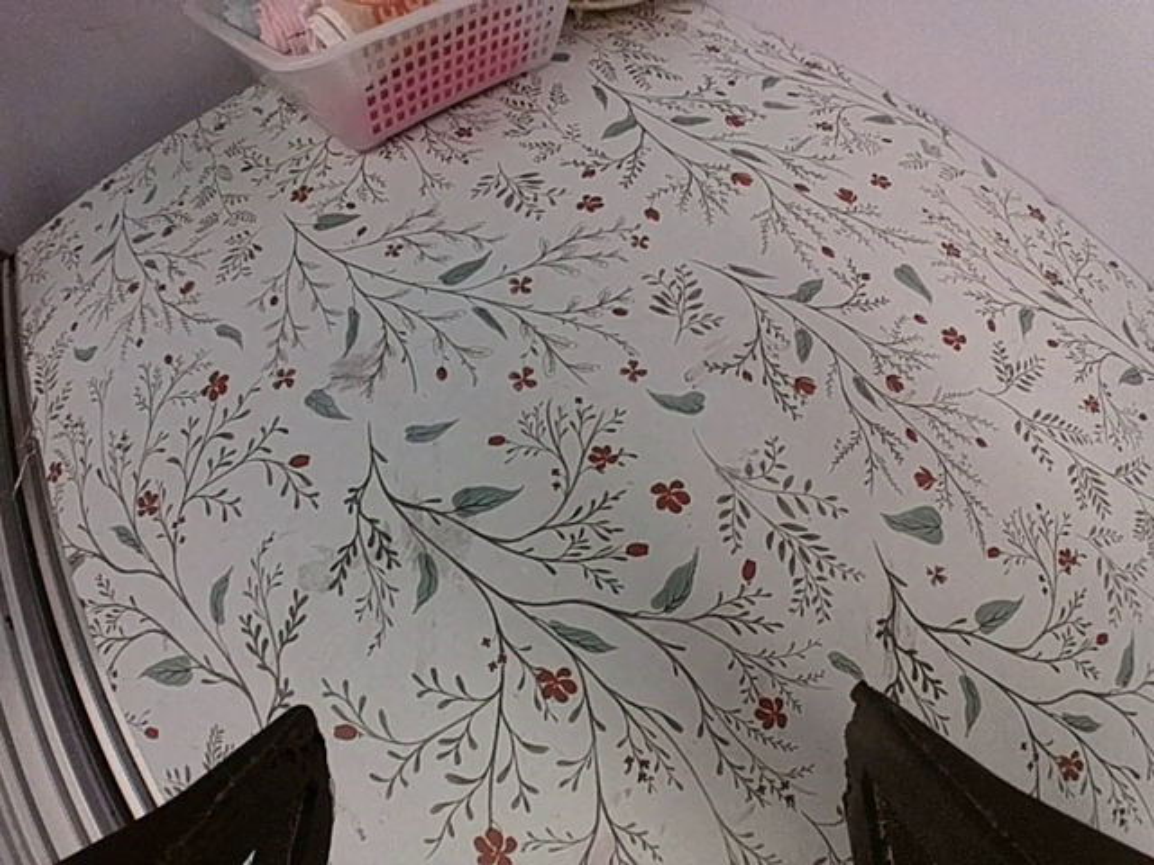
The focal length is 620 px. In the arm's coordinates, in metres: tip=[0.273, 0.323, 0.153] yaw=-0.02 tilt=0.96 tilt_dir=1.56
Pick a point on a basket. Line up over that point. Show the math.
Basket: at (410, 67)
Going straight down, the gripper lands at: (598, 747)
Error right in the image ≈ -0.110 m
Error up in the image ≈ 0.389 m
Image right, in the arm's axes = (cos(yaw), sin(yaw)) = (cos(-0.02), sin(-0.02)) = (1.000, -0.020)
Image up, in the arm's axes = (-sin(yaw), cos(yaw)) = (0.020, 1.000)
Move = error right × image right + error up × image up = -0.110 × (1.000, -0.020) + 0.389 × (0.020, 1.000) = (-0.102, 0.391) m
New position = tip + move = (0.273, 0.323) + (-0.102, 0.391) = (0.171, 0.714) m
Distance to move = √((-0.102)² + 0.391²) = 0.404 m
Already lined up (within 0.02 m)? 0.404 ≥ 0.02, so no
